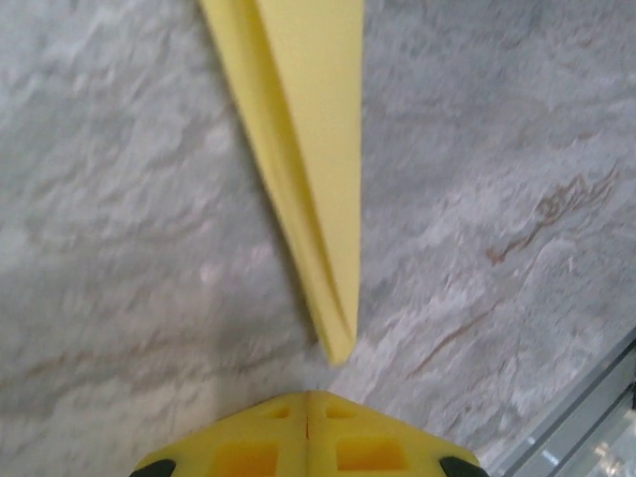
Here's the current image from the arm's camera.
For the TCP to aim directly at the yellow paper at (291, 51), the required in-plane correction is zero centimetres left and seven centimetres up.
